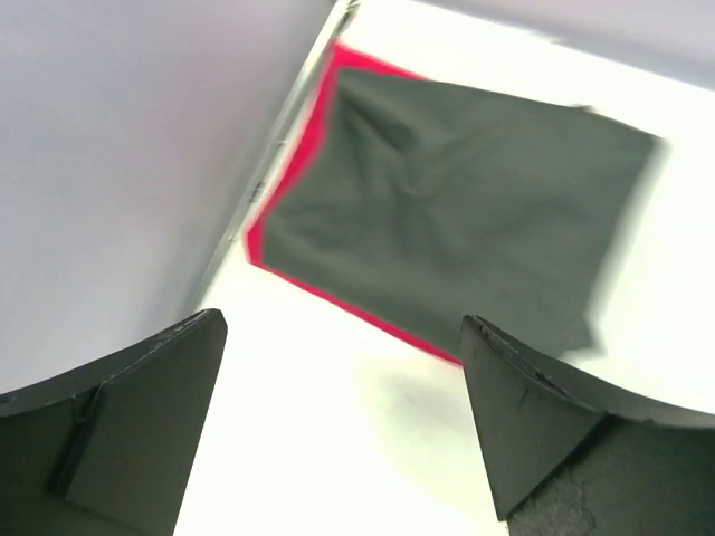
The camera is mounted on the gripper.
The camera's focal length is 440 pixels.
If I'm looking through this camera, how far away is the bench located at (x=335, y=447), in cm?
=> Depth: 34.3 centimetres.
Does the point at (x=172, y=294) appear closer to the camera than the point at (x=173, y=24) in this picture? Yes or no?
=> No
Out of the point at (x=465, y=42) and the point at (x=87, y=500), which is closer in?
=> Closer: the point at (x=87, y=500)
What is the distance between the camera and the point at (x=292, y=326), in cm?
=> The depth is 36.8 centimetres.
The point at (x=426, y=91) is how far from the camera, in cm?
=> Approximately 32.2 centimetres.
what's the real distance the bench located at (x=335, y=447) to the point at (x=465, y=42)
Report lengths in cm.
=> 35.8 centimetres or so.
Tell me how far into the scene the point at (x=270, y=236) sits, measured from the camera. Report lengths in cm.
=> The depth is 34.5 centimetres.
